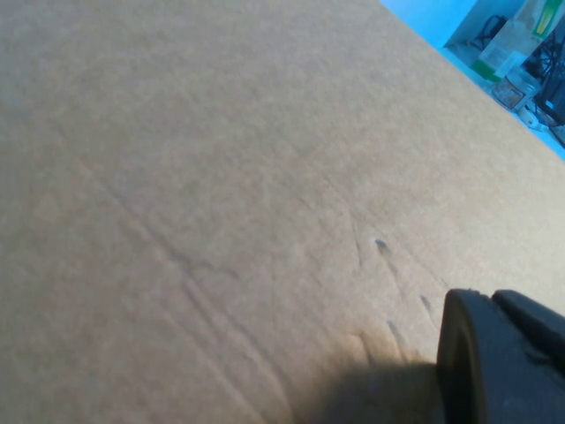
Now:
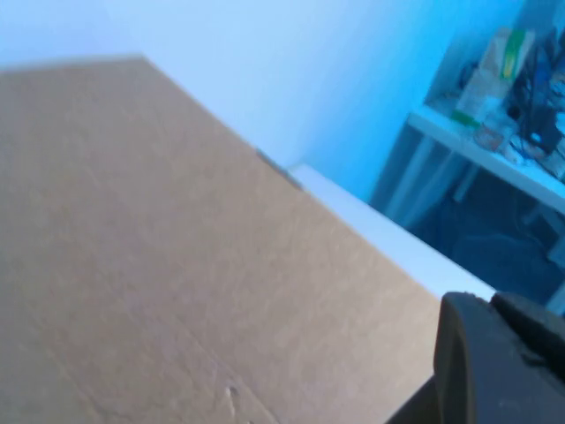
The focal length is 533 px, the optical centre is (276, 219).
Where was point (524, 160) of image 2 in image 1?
[539, 124]
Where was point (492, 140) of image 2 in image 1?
[512, 96]
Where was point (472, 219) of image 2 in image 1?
hidden
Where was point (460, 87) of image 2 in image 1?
[480, 40]
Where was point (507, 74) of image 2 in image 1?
[540, 31]
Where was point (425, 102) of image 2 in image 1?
[447, 46]
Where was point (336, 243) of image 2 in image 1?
[493, 118]
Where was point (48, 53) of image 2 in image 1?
out of view
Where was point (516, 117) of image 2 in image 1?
[537, 79]
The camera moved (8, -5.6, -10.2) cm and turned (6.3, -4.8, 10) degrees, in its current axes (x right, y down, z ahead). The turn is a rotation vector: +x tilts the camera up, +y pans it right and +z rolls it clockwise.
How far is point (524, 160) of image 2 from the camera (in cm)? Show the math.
In image 1: (539, 124)
Lens distortion: small
With the camera's turn undone = (539, 124) rotated by (-6.3, 4.8, -10) degrees = (575, 131)
Disparity in x = 575 - 524 = 51 px
Pixels from centre = 575 - 276 = 299 px
Depth = (focal length × move right - pixels from centre × move ahead) / disparity = (533 × 8 - 299 × (-10.2)) / 51 = (4264 - (-3049.8)) / 51 = 7313.8 / 51 = 143.4 cm
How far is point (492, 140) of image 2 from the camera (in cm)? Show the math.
In image 1: (512, 96)
Lens distortion: small
With the camera's turn undone = (512, 96) rotated by (-6.3, 4.8, -10) degrees = (540, 109)
Disparity in x = 540 - 492 = 48 px
Pixels from centre = 540 - 276 = 264 px
Depth = (focal length × move right - pixels from centre × move ahead) / disparity = (533 × 8 - 264 × (-10.2)) / 48 = (4264 - (-2692.8)) / 48 = 6956.8 / 48 = 144.9 cm
